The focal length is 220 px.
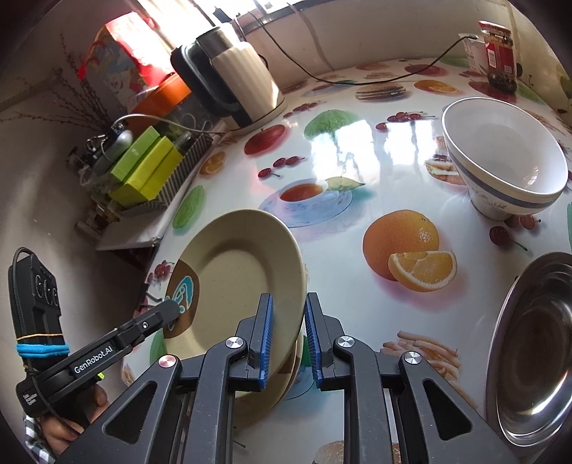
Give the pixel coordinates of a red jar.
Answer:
(501, 54)

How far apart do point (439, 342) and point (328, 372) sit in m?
0.101

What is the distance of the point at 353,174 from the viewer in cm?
22.0

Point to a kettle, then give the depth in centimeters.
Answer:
[236,75], 30.9 centimeters

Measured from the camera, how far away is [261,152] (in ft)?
1.099

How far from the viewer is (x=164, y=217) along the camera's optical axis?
40.7cm

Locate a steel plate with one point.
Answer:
(536, 343)

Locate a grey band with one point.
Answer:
(492, 191)

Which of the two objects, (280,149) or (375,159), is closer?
(375,159)

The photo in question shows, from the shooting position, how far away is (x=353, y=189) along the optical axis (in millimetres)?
210

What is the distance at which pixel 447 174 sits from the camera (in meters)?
0.164

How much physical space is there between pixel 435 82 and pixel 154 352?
2.028 feet

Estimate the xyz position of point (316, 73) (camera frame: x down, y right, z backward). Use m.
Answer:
(-0.454, 0.083, -0.458)

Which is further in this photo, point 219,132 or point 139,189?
point 219,132

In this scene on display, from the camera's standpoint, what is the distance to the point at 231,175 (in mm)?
341

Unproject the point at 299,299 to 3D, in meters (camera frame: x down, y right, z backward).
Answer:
(0.031, 0.007, -0.117)

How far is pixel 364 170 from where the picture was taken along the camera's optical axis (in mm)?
216

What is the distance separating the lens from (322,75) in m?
0.448

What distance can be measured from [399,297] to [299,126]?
30.3 cm

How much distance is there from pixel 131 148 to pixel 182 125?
16.9 cm

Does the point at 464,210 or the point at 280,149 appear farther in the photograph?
the point at 280,149
